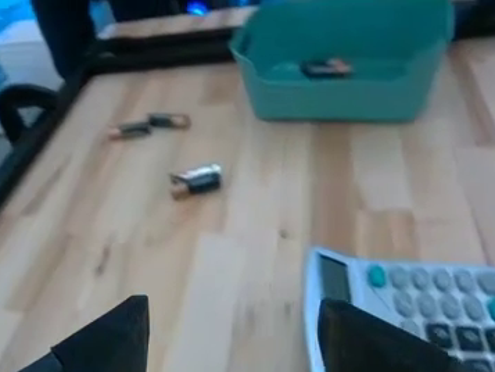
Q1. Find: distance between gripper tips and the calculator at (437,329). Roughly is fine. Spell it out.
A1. Twenty-one centimetres.

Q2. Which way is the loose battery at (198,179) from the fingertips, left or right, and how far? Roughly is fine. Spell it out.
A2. Left one centimetre.

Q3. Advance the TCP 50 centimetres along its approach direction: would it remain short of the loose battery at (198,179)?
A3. No.

